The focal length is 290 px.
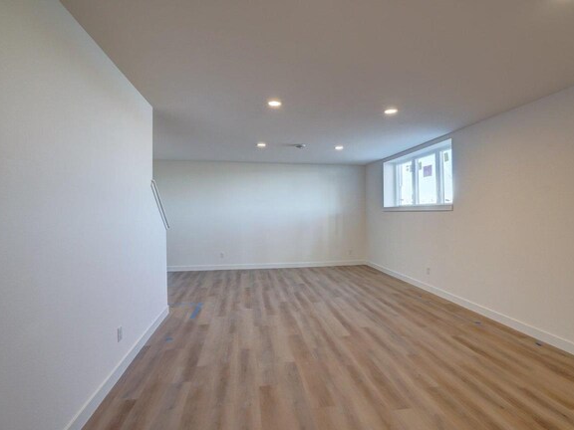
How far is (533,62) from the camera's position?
81.3 inches

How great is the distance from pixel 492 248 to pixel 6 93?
4.20 metres

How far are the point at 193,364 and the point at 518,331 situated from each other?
3.24m

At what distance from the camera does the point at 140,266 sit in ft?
8.75

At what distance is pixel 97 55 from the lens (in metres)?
1.95

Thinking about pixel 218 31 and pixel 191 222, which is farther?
pixel 191 222

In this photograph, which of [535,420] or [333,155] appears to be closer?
[535,420]

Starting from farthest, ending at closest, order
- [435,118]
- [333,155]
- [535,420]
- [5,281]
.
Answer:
[333,155] > [435,118] > [535,420] > [5,281]

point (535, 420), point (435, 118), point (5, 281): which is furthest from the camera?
point (435, 118)

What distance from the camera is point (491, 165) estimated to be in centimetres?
332

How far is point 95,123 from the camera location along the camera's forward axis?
6.33 feet

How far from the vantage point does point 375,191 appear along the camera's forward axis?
6.31 metres

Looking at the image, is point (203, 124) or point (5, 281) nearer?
point (5, 281)

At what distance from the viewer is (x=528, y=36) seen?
69.6 inches

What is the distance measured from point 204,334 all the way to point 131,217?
4.65ft

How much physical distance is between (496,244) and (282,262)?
4.26 metres

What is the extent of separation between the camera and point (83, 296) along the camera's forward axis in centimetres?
173

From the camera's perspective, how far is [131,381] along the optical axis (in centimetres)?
218

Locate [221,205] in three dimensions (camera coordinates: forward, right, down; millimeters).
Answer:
(6378, -1434, -209)

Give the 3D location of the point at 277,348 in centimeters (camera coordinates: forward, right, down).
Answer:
(267, -9, 124)

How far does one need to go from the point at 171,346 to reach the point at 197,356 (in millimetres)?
355

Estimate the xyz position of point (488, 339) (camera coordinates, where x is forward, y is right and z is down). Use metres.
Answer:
(2.75, 1.97, 1.22)

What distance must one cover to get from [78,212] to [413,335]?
3.02 meters
